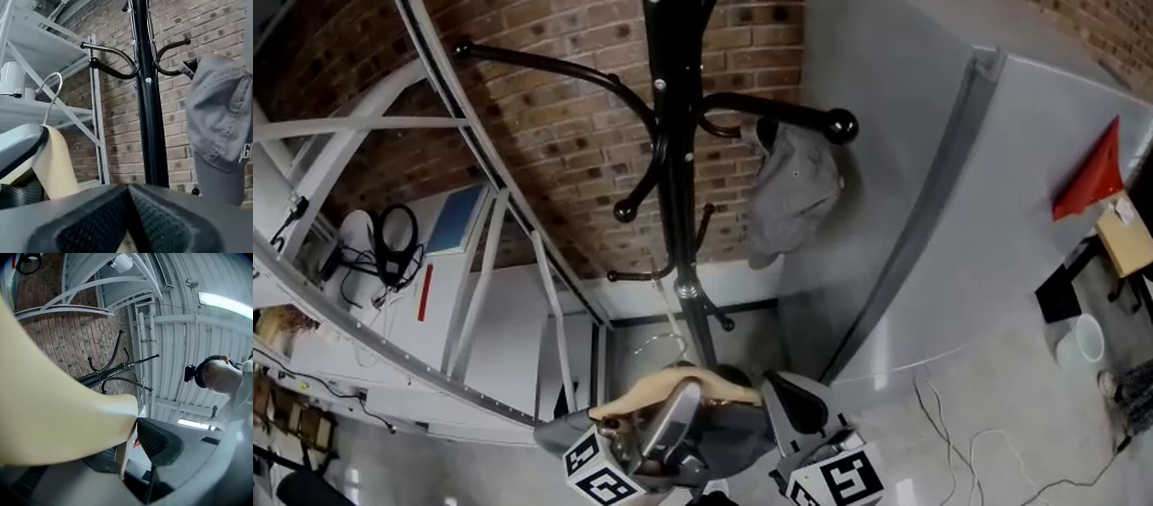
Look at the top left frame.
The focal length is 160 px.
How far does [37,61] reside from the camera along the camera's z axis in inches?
41.52

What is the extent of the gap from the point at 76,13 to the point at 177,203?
1803 mm

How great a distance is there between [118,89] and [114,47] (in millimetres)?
323

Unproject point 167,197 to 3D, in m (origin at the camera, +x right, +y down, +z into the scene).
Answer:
(0.023, 0.041, 0.091)

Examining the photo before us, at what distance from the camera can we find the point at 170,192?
0.10 metres

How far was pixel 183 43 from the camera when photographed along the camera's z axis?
1.485 ft

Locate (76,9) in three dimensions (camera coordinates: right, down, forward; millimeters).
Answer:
(-513, -1167, 1353)

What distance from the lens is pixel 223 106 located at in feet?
0.76

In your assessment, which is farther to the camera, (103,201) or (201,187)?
(201,187)

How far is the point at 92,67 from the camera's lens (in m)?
0.29

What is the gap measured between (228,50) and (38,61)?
4.015ft

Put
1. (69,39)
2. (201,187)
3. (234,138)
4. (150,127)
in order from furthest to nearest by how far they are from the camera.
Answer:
(69,39), (150,127), (201,187), (234,138)

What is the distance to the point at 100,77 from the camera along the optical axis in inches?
44.08

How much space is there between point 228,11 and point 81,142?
4.093 feet

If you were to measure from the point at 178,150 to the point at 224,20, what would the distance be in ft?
2.34

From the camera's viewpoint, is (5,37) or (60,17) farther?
(60,17)

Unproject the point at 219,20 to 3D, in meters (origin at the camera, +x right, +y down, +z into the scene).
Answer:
(0.491, -0.533, 0.672)

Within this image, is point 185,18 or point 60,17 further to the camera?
point 60,17

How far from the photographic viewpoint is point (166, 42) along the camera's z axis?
2.779ft

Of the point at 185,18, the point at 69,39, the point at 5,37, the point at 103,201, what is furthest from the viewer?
the point at 69,39

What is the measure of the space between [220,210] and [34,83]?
5.558 ft

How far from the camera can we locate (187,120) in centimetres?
25.9

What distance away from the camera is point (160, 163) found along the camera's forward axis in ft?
1.16
